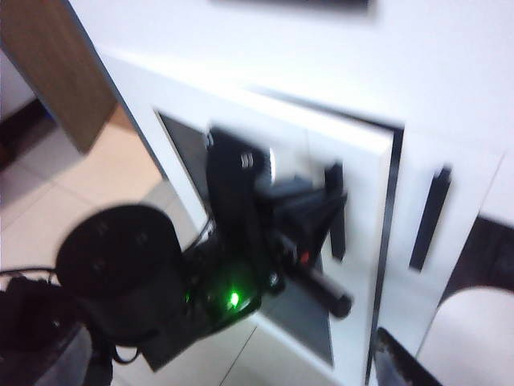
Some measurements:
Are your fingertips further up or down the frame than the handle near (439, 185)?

The fingertips are further down in the frame.

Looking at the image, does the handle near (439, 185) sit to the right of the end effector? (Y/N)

Y.

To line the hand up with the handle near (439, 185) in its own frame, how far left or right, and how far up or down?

It's 14.3cm right and 6.2cm down in the gripper's frame.

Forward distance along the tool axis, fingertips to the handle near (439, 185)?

The handle near (439, 185): 18.5cm.

